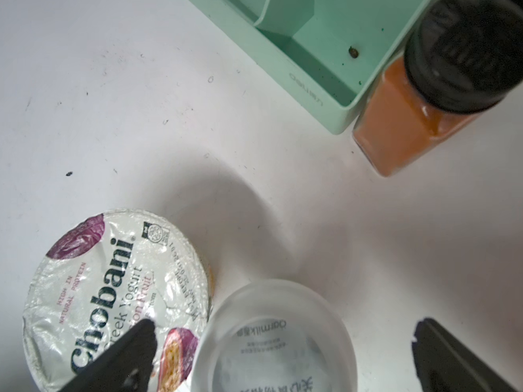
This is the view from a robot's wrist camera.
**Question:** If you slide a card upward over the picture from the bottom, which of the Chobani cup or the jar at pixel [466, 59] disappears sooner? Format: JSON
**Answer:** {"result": "the Chobani cup"}

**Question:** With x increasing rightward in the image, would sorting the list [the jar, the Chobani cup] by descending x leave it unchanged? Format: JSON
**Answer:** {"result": "yes"}

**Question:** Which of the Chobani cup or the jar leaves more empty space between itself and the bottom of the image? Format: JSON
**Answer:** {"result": "the jar"}

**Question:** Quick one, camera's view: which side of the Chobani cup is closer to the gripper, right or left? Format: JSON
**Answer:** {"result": "right"}

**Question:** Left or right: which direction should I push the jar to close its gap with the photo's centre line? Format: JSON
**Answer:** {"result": "left"}

